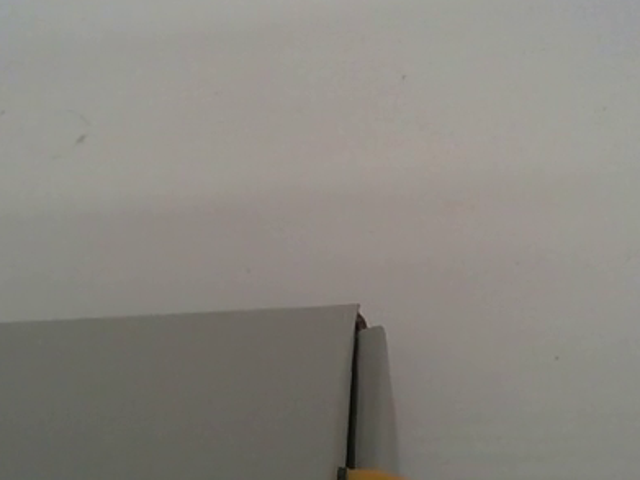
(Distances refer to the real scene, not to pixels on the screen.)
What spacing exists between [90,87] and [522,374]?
0.585 ft

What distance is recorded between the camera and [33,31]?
0.254 meters

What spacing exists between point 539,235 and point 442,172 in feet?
0.115

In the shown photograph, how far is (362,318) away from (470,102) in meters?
0.082

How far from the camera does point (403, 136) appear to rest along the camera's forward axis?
20.6cm

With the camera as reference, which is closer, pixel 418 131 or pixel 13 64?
pixel 418 131

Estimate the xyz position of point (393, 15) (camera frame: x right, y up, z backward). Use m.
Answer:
(0.026, 0.080, -0.230)

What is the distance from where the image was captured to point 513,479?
6.10 inches

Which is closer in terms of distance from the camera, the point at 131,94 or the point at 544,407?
the point at 544,407

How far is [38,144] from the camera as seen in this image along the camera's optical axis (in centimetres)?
22.7

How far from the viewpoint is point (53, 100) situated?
0.236 metres

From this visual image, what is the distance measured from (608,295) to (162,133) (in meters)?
0.150

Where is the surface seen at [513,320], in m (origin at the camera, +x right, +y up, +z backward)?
(0.053, -0.022, -0.173)

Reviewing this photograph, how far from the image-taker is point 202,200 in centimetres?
20.6

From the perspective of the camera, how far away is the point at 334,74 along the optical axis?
222 mm

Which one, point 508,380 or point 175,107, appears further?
point 175,107

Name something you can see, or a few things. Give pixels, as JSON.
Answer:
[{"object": "card", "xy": [92, 416]}]

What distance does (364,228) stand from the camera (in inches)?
7.60
